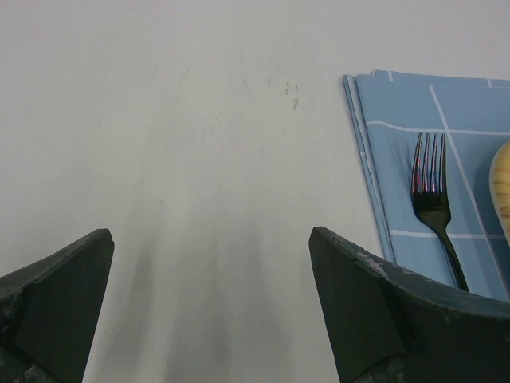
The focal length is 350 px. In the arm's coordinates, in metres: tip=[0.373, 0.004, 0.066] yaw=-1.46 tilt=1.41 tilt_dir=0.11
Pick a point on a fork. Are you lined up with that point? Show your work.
Fork: at (430, 191)
Going straight down, the gripper lands at: (210, 273)
Error right in the picture ≈ 0.143 m
Error up in the picture ≈ 0.053 m
Picture right, in the arm's axes = (cos(yaw), sin(yaw)) = (cos(-1.46), sin(-1.46)) = (0.111, -0.994)
Picture up, in the arm's axes = (-sin(yaw), cos(yaw)) = (0.994, 0.111)
Move = error right × picture right + error up × picture up = 0.143 × (0.111, -0.994) + 0.053 × (0.994, 0.111) = (0.069, -0.136) m
Target = tip + move = (0.373, 0.004) + (0.069, -0.136) = (0.442, -0.132) m
Distance to move = √(0.069² + (-0.136)²) = 0.153 m
Lined up (within 0.02 m)? 0.153 ≥ 0.02, so no
